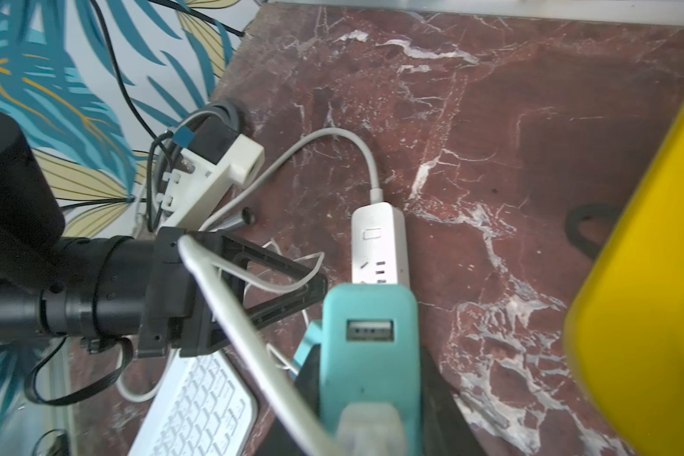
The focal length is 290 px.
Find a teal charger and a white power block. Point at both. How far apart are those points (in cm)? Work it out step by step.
Teal charger: at (369, 368), depth ≈ 7.2 cm
White power block: at (377, 221), depth ≈ 24.5 cm
Gap in the image plane ≈ 2.1 cm
Depth gap = 24.5 - 7.2 = 17.3 cm
Total distance = sqrt(gap in the image plane^2 + depth gap^2) = sqrt(2.1^2 + 17.3^2) = 17.4 cm
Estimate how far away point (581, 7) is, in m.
0.247
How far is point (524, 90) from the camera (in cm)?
24.0
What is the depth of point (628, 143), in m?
0.193
